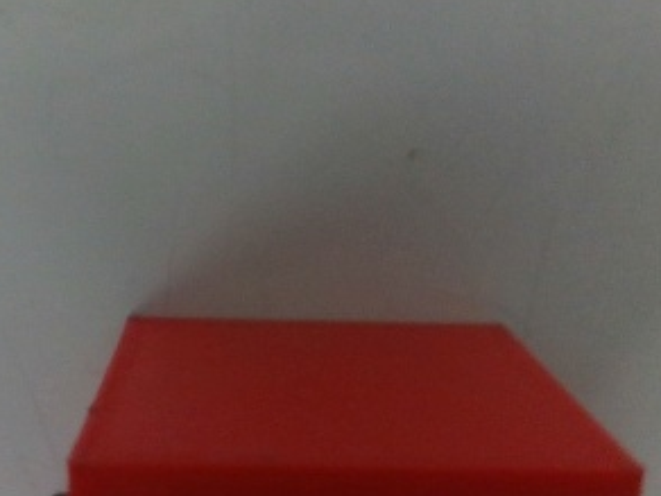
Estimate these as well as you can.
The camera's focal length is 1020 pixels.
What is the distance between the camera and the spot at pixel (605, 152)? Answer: 14 centimeters
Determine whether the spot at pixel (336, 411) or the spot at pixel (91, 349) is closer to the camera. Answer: the spot at pixel (336, 411)
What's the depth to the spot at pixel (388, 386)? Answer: 11 centimeters
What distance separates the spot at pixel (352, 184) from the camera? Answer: 13 centimeters
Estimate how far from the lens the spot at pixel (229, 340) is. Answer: 13 centimeters
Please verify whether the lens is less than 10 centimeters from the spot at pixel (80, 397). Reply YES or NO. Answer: NO
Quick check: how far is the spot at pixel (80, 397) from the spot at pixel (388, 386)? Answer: 5 centimeters
